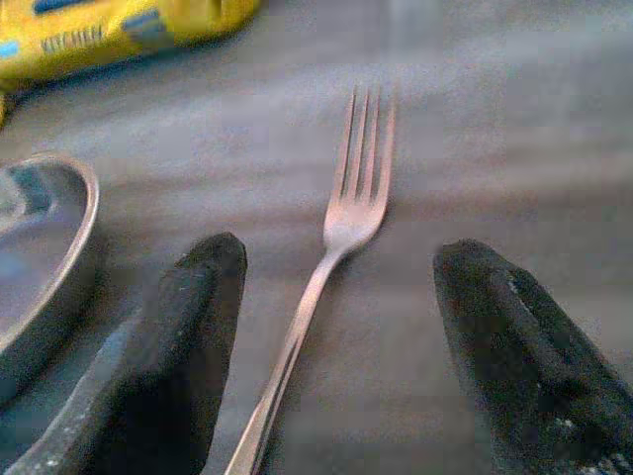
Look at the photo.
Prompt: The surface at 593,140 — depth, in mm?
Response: 134mm

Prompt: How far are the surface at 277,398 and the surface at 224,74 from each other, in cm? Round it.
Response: 22cm

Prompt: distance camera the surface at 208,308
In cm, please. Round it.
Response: 7cm

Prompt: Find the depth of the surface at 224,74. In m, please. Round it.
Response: 0.27m

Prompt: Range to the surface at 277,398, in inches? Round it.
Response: 4in

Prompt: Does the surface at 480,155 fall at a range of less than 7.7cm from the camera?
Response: no

